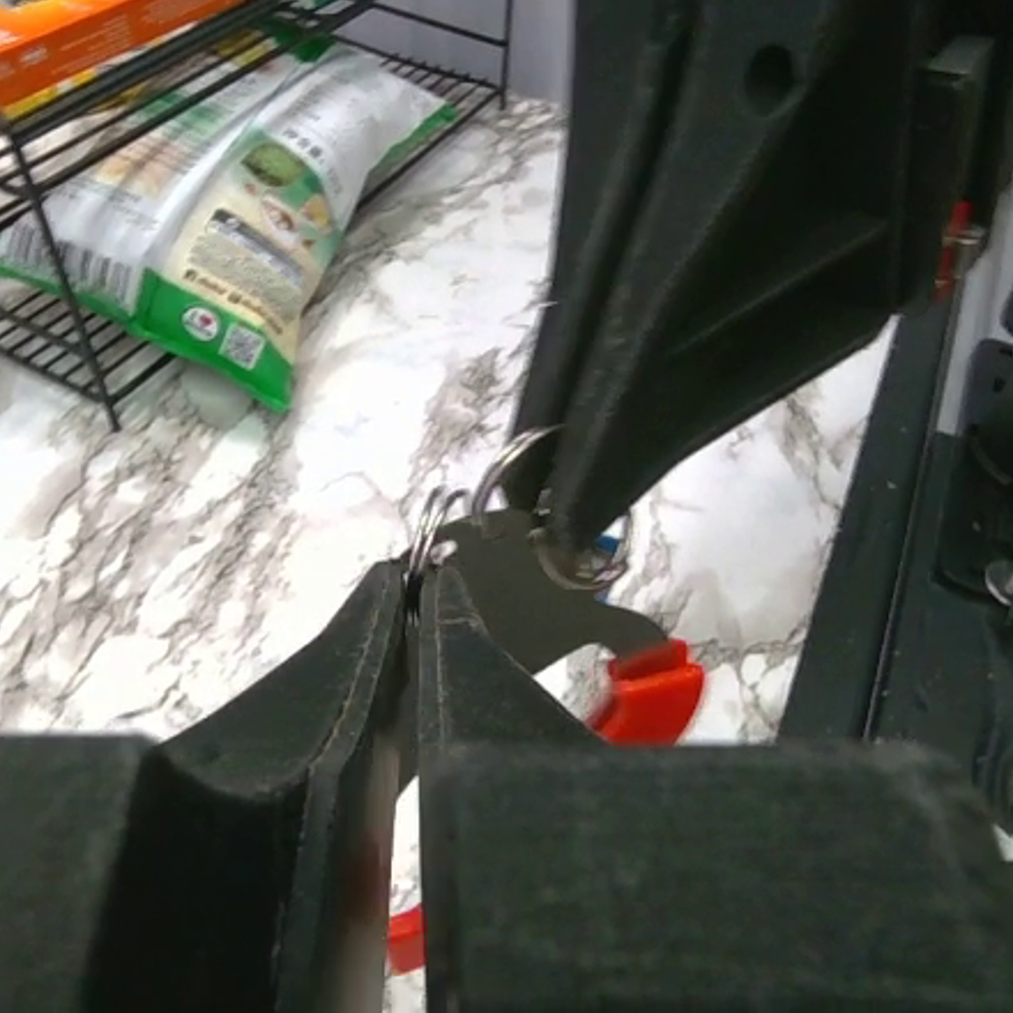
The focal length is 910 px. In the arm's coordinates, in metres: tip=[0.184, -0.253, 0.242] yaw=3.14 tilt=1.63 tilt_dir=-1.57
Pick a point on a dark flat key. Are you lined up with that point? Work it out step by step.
Dark flat key: at (521, 602)
Spot straight below the gripper: (421, 967)
Offset right in the image ≈ 0.019 m
Offset up in the image ≈ 0.007 m
Image right, in the arm's axes = (cos(yaw), sin(yaw)) = (cos(3.14), sin(3.14)) = (-1.000, 0.002)
Image up, in the arm's axes = (-sin(yaw), cos(yaw)) = (-0.002, -1.000)
Move = offset right × image right + offset up × image up = 0.019 × (-1.000, 0.002) + 0.007 × (-0.002, -1.000) = (-0.019, -0.007) m
Target = tip + move = (0.184, -0.253) + (-0.019, -0.007) = (0.165, -0.260) m
Distance to move = √((-0.019)² + (-0.007)²) = 0.02025 m
Lined up (within 0.02 m)? 0.02025 ≥ 0.02, so no
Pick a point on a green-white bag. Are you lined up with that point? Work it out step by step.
Green-white bag: at (252, 210)
Spot straight below the gripper: (421, 967)
Offset right in the image ≈ -0.095 m
Offset up in the image ≈ 0.331 m
Image right, in the arm's axes = (cos(yaw), sin(yaw)) = (cos(3.14), sin(3.14)) = (-1.000, 0.002)
Image up, in the arm's axes = (-sin(yaw), cos(yaw)) = (-0.002, -1.000)
Move = offset right × image right + offset up × image up = -0.095 × (-1.000, 0.002) + 0.331 × (-0.002, -1.000) = (0.094, -0.331) m
Target = tip + move = (0.184, -0.253) + (0.094, -0.331) = (0.278, -0.584) m
Distance to move = √(0.094² + (-0.331)²) = 0.344 m
Lined up (within 0.02 m)? 0.344 ≥ 0.02, so no
